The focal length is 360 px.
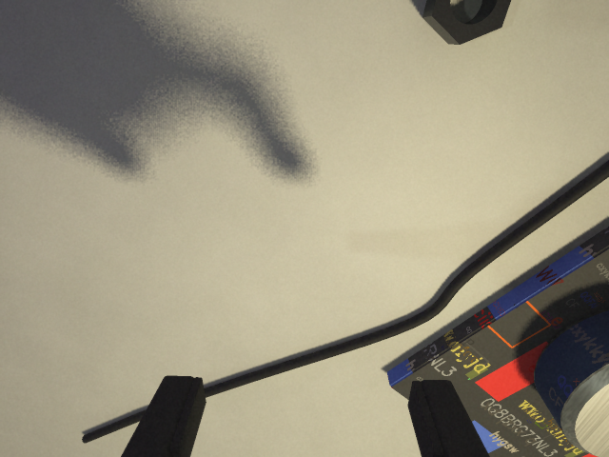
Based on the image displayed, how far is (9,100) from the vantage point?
0.528 ft

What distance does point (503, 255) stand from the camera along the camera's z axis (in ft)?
0.623

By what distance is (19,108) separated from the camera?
0.162 metres

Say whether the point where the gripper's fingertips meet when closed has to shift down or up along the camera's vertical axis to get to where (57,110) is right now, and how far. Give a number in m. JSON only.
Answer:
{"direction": "up", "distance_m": 0.100}

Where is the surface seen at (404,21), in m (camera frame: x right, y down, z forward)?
(0.039, -0.081, 0.142)

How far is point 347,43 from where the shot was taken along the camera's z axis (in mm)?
146

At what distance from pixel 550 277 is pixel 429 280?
59mm

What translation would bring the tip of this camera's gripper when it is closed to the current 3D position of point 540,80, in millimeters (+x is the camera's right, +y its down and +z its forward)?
(96, -109, 43)

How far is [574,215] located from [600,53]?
7.3cm

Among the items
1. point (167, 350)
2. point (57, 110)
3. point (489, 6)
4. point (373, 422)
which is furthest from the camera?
point (373, 422)

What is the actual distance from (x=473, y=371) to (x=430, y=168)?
0.128 m

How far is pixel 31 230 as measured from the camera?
7.55 inches

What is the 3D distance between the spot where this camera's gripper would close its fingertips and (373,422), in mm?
179

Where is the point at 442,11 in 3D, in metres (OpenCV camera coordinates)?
(0.049, -0.076, 0.129)

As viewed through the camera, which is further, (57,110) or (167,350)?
(167,350)

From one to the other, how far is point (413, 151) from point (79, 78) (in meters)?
0.149

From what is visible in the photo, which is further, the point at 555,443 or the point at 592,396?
the point at 555,443

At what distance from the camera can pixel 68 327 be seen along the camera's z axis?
0.731ft

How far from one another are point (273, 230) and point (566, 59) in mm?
145

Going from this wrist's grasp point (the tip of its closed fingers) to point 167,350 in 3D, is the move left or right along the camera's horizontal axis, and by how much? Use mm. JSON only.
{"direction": "left", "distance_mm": 87}

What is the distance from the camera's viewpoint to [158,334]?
223mm

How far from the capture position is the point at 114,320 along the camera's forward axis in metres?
0.219

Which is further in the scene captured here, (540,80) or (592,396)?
(592,396)

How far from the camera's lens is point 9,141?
0.170 meters

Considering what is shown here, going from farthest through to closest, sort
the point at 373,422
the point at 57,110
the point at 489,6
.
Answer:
the point at 373,422
the point at 57,110
the point at 489,6

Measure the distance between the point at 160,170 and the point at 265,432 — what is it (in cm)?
20.2

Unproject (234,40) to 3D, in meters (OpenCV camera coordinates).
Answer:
(-0.028, -0.076, 0.147)
